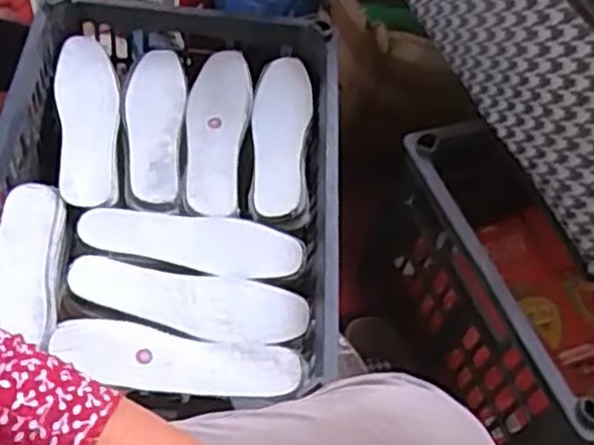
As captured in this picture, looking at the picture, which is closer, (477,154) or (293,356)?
(293,356)

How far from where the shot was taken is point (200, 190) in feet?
2.617

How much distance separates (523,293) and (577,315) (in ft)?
0.210

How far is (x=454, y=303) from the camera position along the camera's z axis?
825mm

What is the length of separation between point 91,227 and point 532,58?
0.448m

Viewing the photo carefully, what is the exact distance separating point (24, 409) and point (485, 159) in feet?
2.284

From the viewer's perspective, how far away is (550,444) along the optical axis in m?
0.727

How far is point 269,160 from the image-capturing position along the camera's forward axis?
828 mm

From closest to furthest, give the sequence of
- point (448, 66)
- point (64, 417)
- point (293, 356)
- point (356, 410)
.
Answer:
point (64, 417), point (356, 410), point (293, 356), point (448, 66)

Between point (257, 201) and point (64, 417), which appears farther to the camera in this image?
point (257, 201)

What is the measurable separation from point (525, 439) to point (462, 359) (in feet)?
0.389

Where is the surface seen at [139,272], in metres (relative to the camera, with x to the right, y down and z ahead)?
(-0.155, 0.049, 0.720)

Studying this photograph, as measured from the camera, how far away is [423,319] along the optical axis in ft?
2.913

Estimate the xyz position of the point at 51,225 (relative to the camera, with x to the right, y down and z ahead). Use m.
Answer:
(-0.245, 0.003, 0.723)

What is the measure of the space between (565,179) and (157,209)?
0.391m

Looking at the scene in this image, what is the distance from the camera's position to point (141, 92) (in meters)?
0.865

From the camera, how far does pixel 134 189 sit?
2.571 feet

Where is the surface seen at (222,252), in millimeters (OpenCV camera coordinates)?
(-76, 30, 751)

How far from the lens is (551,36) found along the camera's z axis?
698 millimetres

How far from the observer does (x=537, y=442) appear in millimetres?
729

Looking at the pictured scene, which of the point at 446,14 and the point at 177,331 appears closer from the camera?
the point at 177,331

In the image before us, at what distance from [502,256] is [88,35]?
582mm

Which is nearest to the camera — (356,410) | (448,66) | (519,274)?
(356,410)
